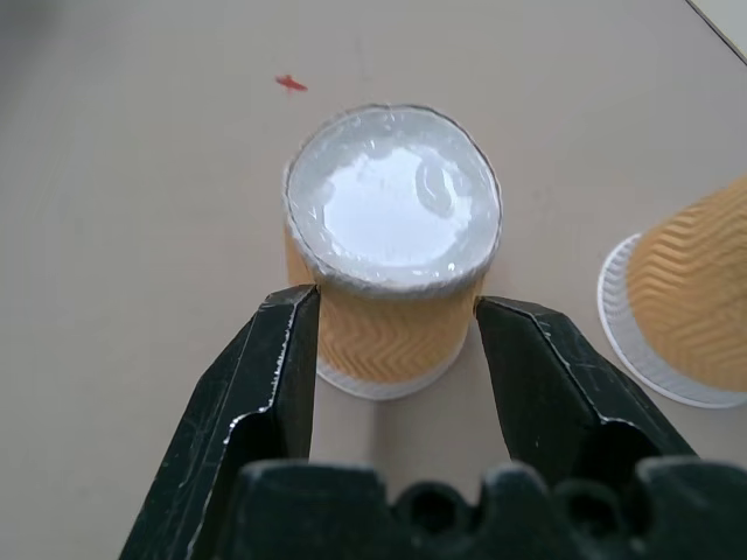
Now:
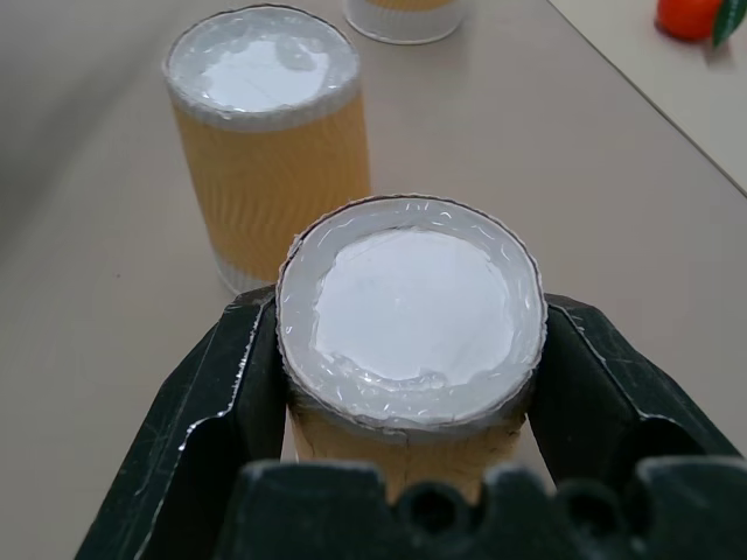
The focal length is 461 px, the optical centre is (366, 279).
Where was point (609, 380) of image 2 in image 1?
on the gripper
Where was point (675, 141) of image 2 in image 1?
out of view
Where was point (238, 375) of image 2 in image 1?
on the gripper
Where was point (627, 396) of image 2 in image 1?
on the gripper
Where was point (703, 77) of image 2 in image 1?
out of view
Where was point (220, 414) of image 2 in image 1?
on the gripper
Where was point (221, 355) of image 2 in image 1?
on the gripper
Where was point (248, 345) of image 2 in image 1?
on the gripper
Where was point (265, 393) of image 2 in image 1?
on the gripper
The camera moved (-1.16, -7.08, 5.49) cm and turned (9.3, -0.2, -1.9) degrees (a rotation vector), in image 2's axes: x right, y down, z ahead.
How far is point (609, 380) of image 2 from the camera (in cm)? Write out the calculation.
Match in image 1: it moves with the camera, so can't triangulate
Estimated depth ≈ 6.4 cm
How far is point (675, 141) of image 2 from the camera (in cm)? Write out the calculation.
Match in image 1: out of view, so can't triangulate
Estimated depth ≈ 26.6 cm
